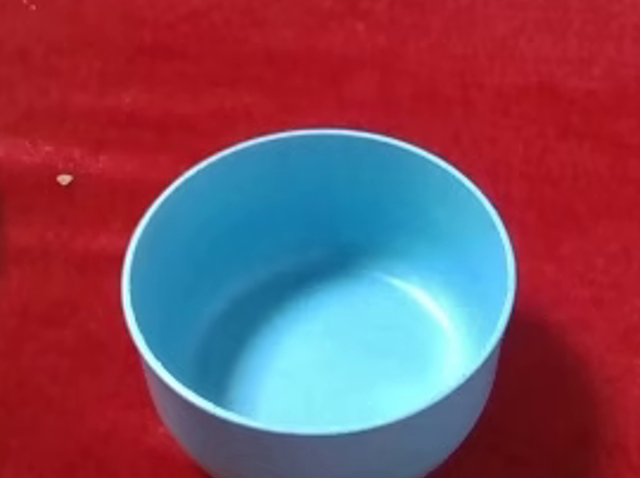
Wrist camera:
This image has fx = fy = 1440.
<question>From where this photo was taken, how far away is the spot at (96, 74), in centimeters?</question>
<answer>Around 53.9 cm.</answer>
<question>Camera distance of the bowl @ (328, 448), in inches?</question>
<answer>Around 14.6 in.</answer>
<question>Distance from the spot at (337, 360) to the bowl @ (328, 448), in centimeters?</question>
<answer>Around 7.6 cm.</answer>
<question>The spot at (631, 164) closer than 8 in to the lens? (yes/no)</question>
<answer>No.</answer>
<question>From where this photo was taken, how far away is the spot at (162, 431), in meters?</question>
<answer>Around 0.432 m.</answer>
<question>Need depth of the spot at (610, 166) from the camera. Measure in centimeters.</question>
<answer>Around 50.8 cm.</answer>
